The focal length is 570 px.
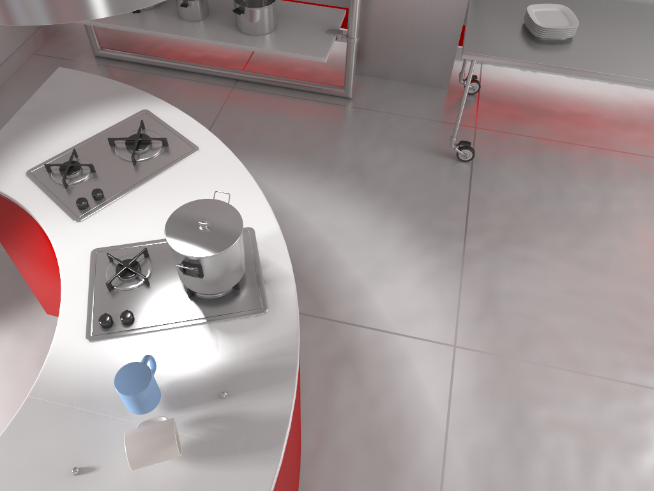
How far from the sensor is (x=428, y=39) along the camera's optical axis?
11.0ft

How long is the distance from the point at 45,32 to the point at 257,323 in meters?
3.30

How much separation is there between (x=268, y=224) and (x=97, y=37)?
8.61 feet

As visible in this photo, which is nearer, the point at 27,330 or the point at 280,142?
the point at 27,330

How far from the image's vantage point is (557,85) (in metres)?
3.65

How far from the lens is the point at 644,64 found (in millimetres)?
2607

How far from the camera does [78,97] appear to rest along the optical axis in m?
2.00

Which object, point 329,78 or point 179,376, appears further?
point 329,78

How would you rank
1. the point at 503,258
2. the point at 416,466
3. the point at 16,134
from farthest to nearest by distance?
the point at 503,258, the point at 416,466, the point at 16,134

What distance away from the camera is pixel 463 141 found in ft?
10.1

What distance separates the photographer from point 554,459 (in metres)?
2.13

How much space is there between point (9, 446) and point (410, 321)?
5.42 ft

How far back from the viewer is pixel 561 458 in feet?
7.00

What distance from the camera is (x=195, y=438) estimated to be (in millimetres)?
1255

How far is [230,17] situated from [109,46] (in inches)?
40.2

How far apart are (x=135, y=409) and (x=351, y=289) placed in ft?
4.79

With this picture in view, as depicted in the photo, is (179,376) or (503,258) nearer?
(179,376)

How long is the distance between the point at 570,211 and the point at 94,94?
7.62 feet

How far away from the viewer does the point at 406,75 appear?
11.7 ft

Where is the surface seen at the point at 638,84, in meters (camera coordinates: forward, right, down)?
(2.56, 1.41, -0.72)

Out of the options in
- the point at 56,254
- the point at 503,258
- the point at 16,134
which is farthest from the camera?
the point at 503,258

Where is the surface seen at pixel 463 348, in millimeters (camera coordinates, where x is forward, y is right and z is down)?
(2415, 584, 440)

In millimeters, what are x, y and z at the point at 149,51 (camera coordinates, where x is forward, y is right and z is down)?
(3746, -1172, -1282)
